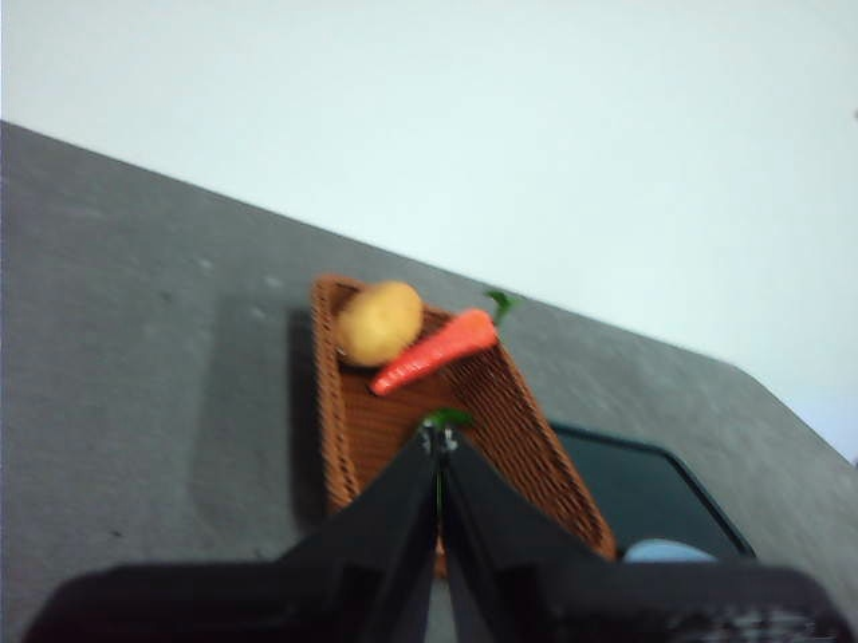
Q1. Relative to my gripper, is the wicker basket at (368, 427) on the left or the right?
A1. Hmm, left.

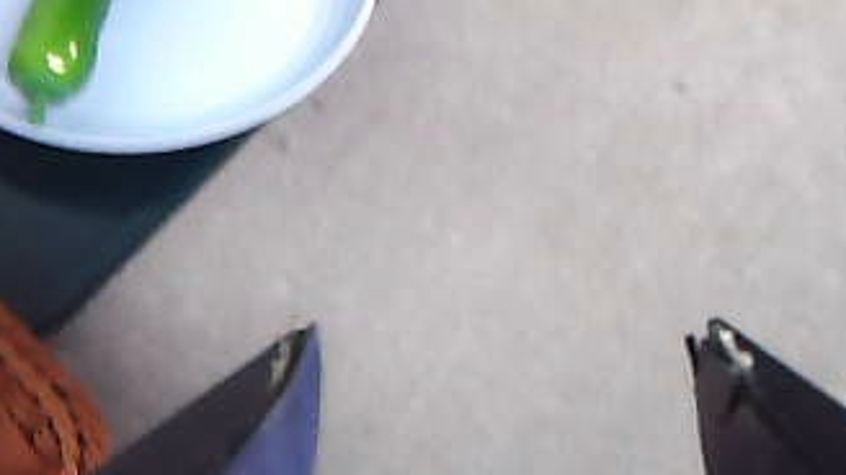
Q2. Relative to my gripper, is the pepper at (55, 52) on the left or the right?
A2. Hmm, left.

